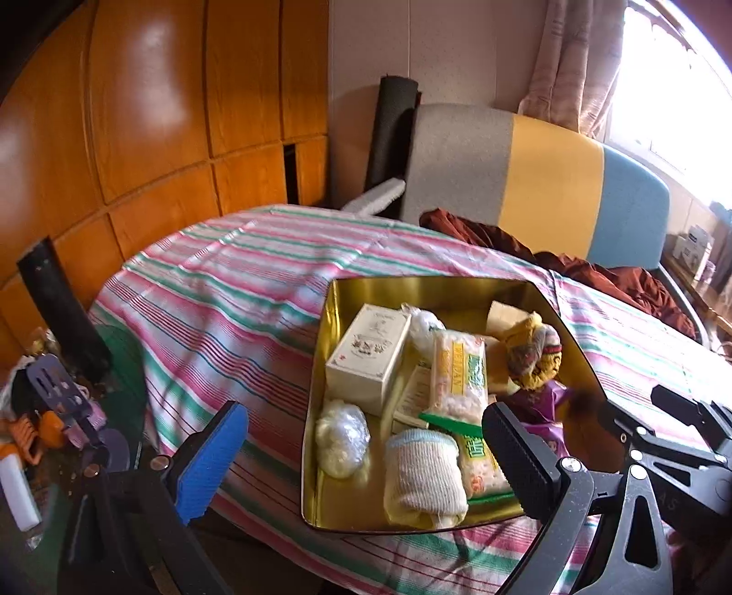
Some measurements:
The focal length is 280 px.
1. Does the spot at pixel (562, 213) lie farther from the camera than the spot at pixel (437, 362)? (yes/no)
yes
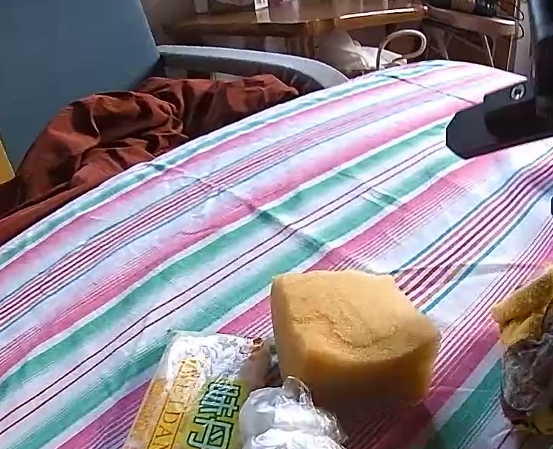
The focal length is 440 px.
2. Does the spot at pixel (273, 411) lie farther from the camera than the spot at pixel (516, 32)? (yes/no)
no
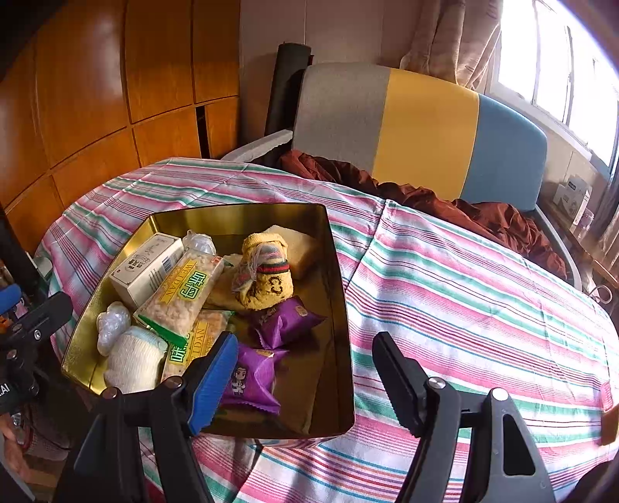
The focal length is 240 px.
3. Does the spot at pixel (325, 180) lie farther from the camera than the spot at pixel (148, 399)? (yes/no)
yes
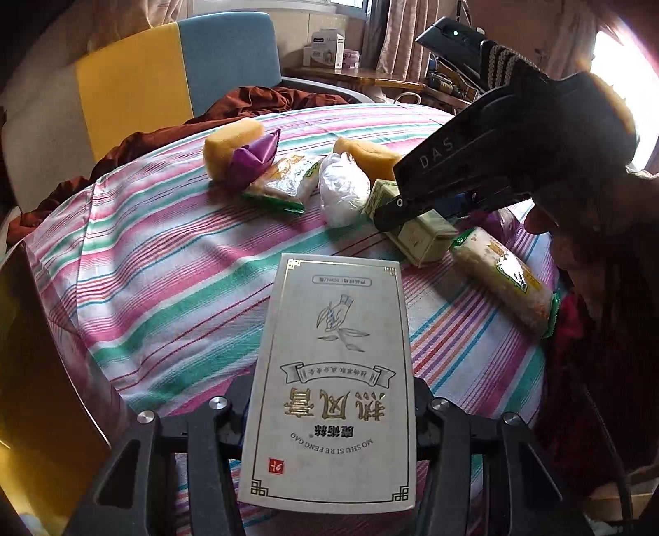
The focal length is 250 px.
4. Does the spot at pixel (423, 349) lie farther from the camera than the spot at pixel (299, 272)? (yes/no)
yes
